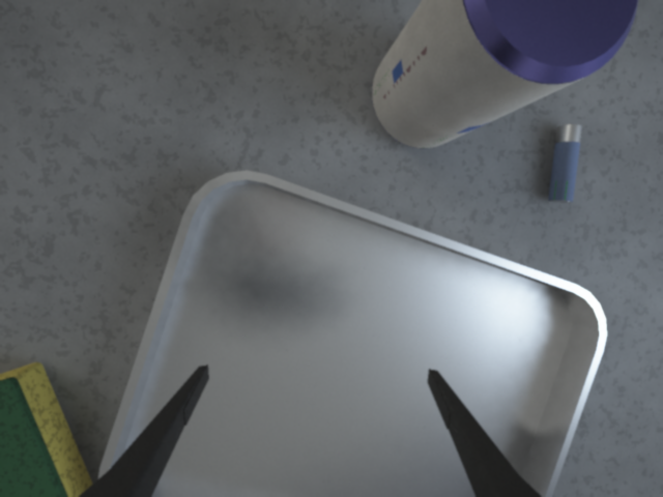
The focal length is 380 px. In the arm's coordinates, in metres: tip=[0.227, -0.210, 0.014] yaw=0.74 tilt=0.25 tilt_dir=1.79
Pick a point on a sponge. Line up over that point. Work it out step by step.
Sponge: at (36, 439)
Going straight down, the gripper lands at: (302, 317)
Error right in the image ~ -0.139 m
Error up in the image ~ -0.057 m
Image right, in the arm's axes = (cos(yaw), sin(yaw)) = (cos(0.74), sin(0.74)) = (0.738, 0.674)
Image up, in the arm's axes = (-sin(yaw), cos(yaw)) = (-0.674, 0.738)
Move = error right * image right + error up * image up = -0.139 * (0.738, 0.674) + (-0.057) * (-0.674, 0.738) = (-0.064, -0.136) m
Goal = tip + move = (0.227, -0.210) + (-0.064, -0.136) = (0.163, -0.346) m
Distance to move = sqrt((-0.064)**2 + (-0.136)**2) = 0.150 m
Lined up already (within 0.02 m)? 0.150 >= 0.02, so no
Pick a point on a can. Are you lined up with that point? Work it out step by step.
Can: at (489, 61)
Going straight down, the gripper lands at: (302, 317)
Error right in the image ~ 0.053 m
Error up in the image ~ 0.117 m
Image right, in the arm's axes = (cos(yaw), sin(yaw)) = (cos(0.74), sin(0.74)) = (0.738, 0.674)
Image up, in the arm's axes = (-sin(yaw), cos(yaw)) = (-0.674, 0.738)
Move = error right * image right + error up * image up = 0.053 * (0.738, 0.674) + 0.117 * (-0.674, 0.738) = (-0.040, 0.122) m
Goal = tip + move = (0.227, -0.210) + (-0.040, 0.122) = (0.187, -0.088) m
Distance to move = sqrt((-0.040)**2 + 0.122**2) = 0.128 m
Lined up (within 0.02 m)? 0.128 >= 0.02, so no
